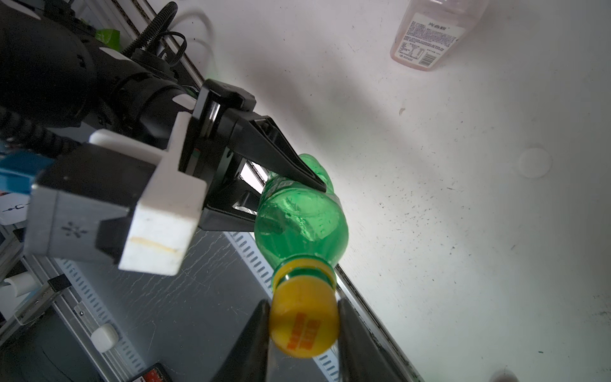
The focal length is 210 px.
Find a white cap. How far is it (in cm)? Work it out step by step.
Location: (533, 162)
Edges: (535, 148), (535, 178)
Span in pixels = 178 - 148 = 30 px
Real span ≈ 4.0 cm
Distance from the camera = focal length · real span / span in pixels = 210 · 4.0 / 30 = 28.0 cm
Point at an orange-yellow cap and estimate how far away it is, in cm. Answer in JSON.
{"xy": [303, 322], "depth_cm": 7.9}
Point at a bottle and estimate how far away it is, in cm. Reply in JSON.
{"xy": [300, 218], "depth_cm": 12.9}
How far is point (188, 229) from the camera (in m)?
0.081
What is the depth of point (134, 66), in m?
0.156
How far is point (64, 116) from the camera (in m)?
0.124
